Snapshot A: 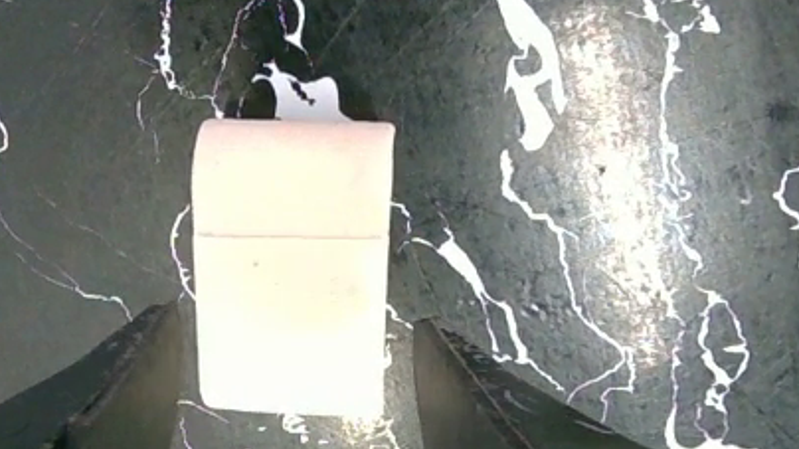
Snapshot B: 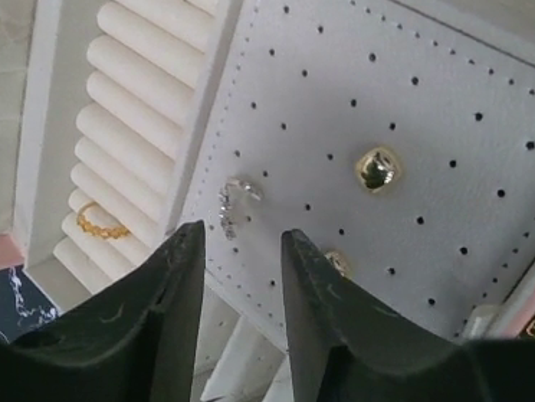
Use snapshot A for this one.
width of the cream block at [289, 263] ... 0.043 m
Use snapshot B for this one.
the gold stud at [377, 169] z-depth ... 0.137 m
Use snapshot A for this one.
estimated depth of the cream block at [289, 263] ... 0.169 m
